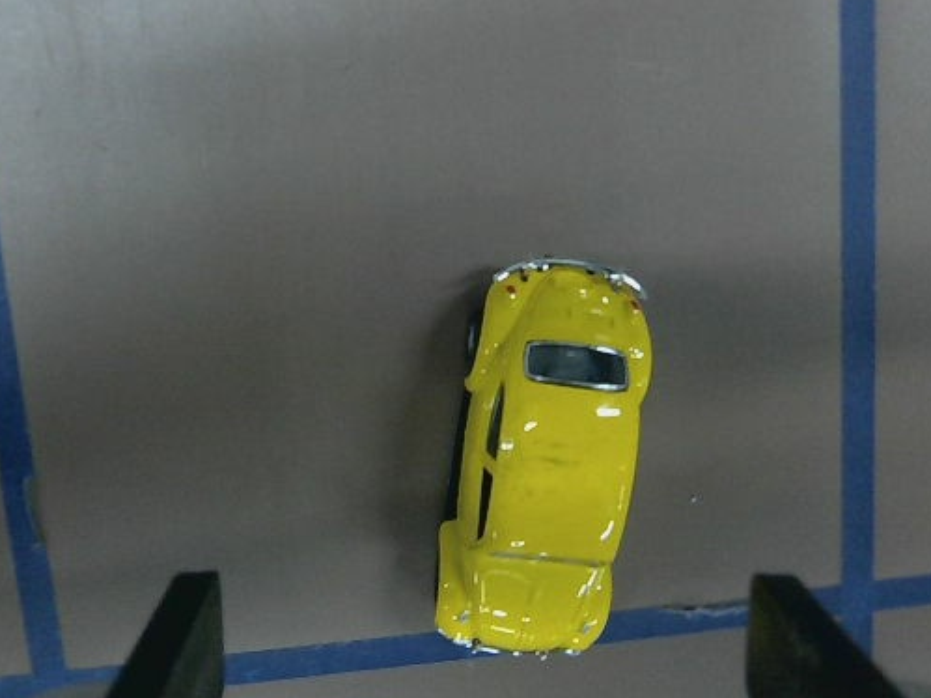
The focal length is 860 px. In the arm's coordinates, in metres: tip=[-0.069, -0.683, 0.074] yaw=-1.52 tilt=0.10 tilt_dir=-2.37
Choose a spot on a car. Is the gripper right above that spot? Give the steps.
Car: at (560, 355)
Spot straight below the gripper: (436, 443)
Gap right in the picture ~ 0.026 m
Gap up in the picture ~ 0.033 m
Picture right, in the arm's axes = (cos(yaw), sin(yaw)) = (cos(-1.52), sin(-1.52)) = (0.051, -0.999)
Picture up, in the arm's axes = (-sin(yaw), cos(yaw)) = (0.999, 0.051)
Move = gap right * picture right + gap up * picture up = 0.026 * (0.051, -0.999) + 0.033 * (0.999, 0.051) = (0.034, -0.024) m
Target = tip + move = (-0.069, -0.683) + (0.034, -0.024) = (-0.035, -0.707) m
Distance to move = sqrt(0.034**2 + (-0.024)**2) = 0.042 m
Lined up (within 0.02 m)? 0.042 >= 0.02, so no
